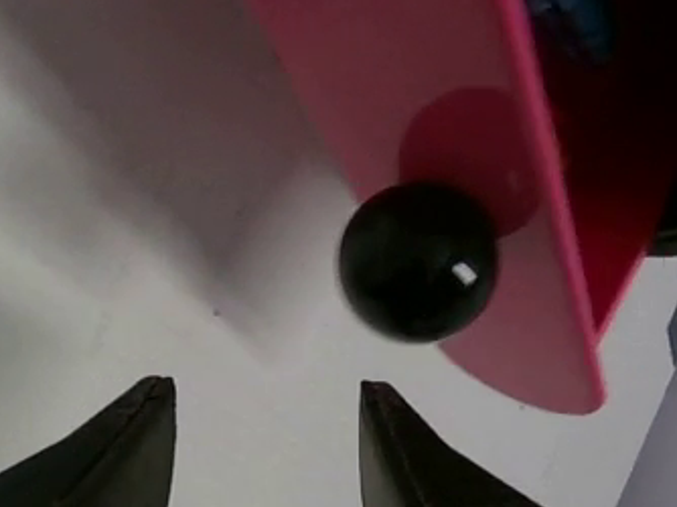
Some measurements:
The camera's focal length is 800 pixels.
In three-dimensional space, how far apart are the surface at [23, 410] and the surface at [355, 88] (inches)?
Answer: 5.0
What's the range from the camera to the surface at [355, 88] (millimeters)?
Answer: 142
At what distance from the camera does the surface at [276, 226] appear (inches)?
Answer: 10.5
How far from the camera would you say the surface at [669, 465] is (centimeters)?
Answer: 85.9
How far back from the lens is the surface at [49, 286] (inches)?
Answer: 7.9
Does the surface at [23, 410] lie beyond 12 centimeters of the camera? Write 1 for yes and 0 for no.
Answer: 1
